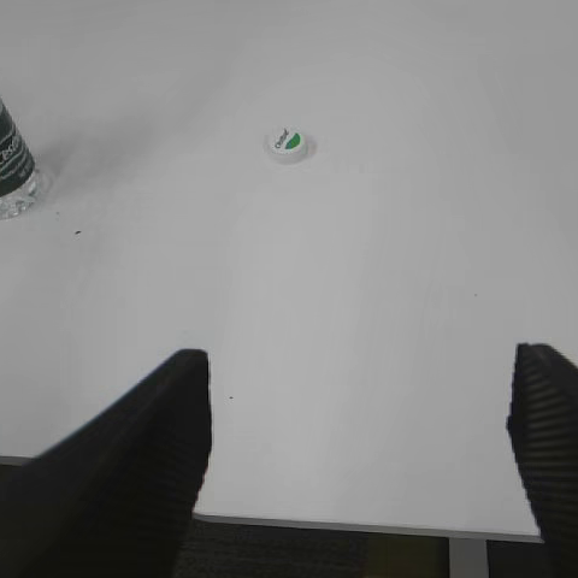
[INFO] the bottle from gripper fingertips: 39 cm
